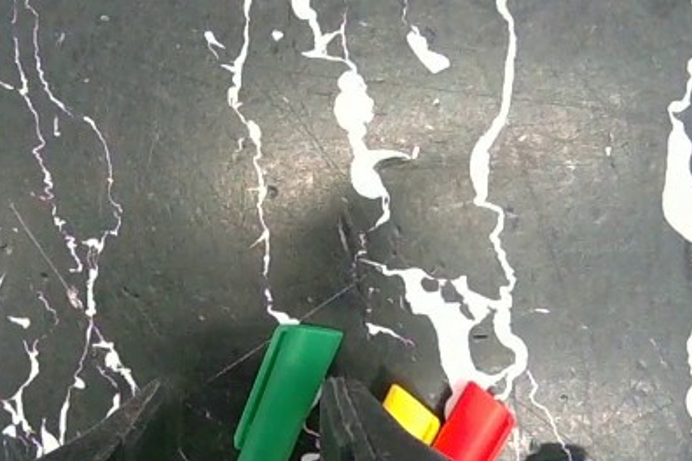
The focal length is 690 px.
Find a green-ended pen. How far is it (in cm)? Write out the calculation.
Location: (303, 350)
Endpoints: (251, 393), (306, 417)
Size in the image = sqrt((306 - 251)^2 + (417 - 393)^2) = 60 px
Actual size: about 1.4 cm
Distance from the camera = focal length * actual size / size in the image = 690 * 1.4 / 60 = 16.1 cm
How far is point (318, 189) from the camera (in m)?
0.157
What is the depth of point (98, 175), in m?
0.161
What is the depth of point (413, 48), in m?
0.151
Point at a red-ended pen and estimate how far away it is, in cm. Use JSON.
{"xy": [472, 437], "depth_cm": 15.1}
